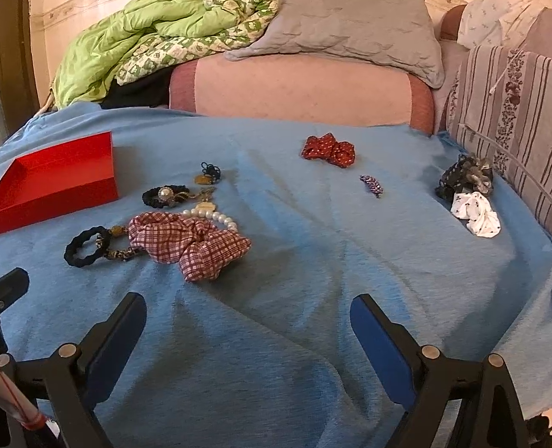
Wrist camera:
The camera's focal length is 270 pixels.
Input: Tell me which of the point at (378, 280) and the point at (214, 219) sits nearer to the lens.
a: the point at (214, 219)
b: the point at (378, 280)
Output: b: the point at (378, 280)
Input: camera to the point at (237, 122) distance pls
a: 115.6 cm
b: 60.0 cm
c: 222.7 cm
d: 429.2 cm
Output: b: 60.0 cm
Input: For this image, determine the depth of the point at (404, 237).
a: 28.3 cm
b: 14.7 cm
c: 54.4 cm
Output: a: 28.3 cm
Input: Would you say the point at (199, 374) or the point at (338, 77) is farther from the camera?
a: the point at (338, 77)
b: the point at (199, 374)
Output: a: the point at (338, 77)
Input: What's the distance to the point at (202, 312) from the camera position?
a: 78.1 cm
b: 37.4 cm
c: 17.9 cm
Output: c: 17.9 cm
